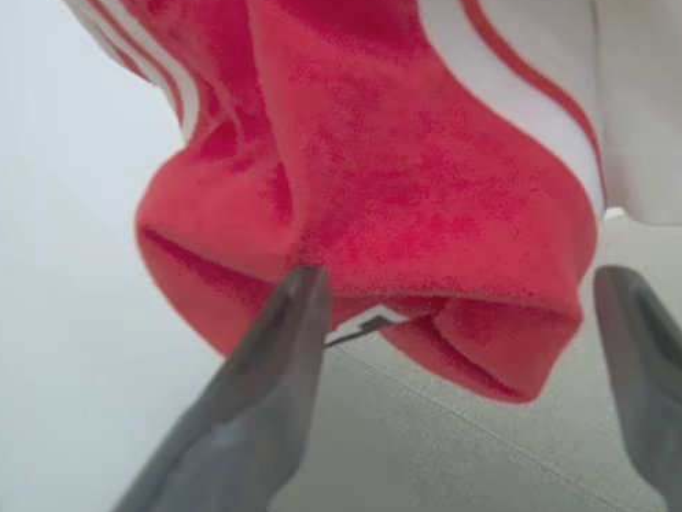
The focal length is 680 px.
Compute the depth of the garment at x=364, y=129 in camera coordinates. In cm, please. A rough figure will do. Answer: 10 centimetres
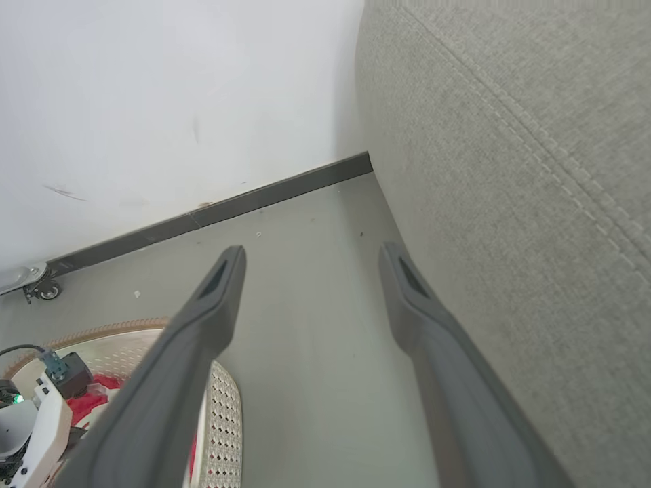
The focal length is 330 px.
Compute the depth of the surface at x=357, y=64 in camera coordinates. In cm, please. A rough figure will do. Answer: 35 centimetres
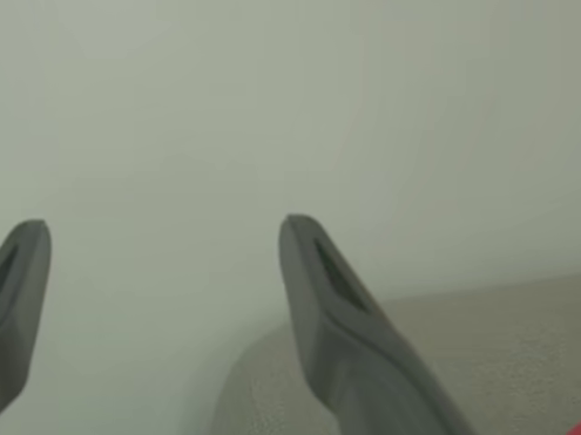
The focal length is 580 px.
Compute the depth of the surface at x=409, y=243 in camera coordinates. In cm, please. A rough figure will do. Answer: 58 centimetres
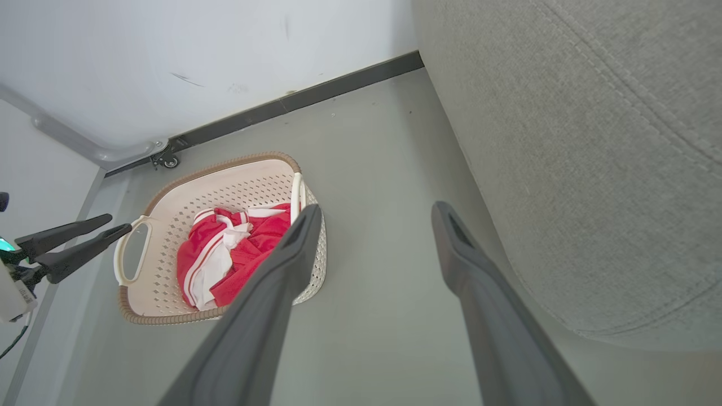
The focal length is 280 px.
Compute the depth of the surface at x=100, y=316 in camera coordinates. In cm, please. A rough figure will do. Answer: 57 centimetres
